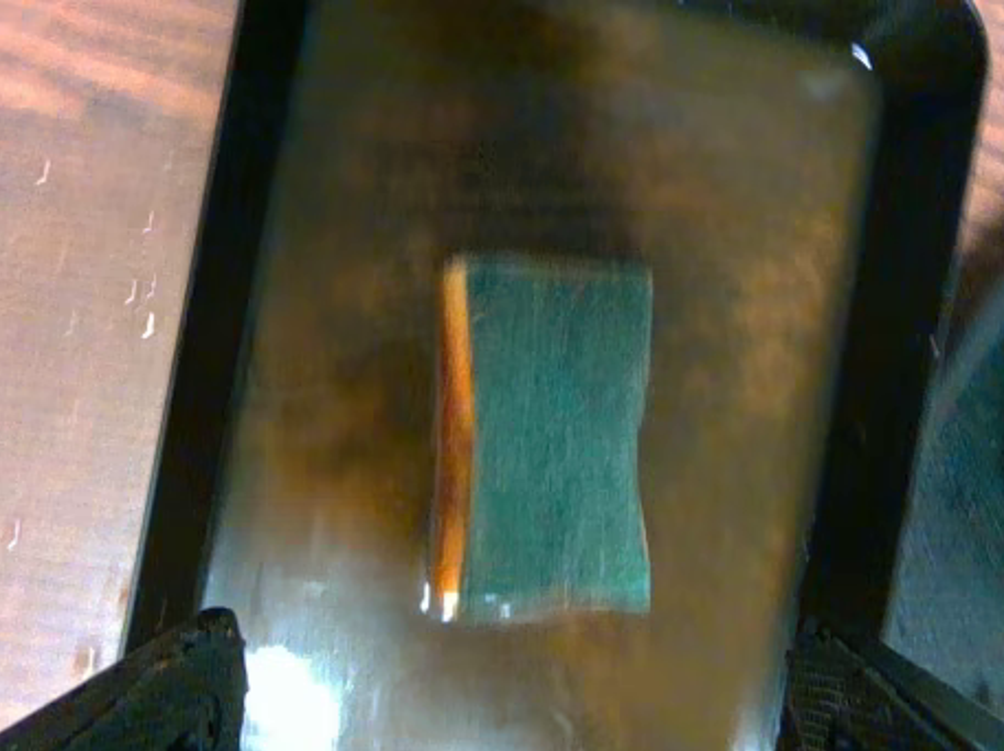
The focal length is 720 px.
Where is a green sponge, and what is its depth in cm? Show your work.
Pixel: (545, 332)
Endpoints: (441, 437), (637, 439)
Apparent span = sqrt((637 - 441)^2 + (439 - 437)^2) = 196 px
Real span: about 4.9 cm
Depth = focal length * real span / apparent span = 720 * 4.9 / 196 = 18.0 cm
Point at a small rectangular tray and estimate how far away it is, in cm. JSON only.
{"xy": [721, 141], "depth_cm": 21.5}
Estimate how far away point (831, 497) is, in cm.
21.7
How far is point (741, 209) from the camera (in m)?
0.22
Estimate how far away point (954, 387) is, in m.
0.23
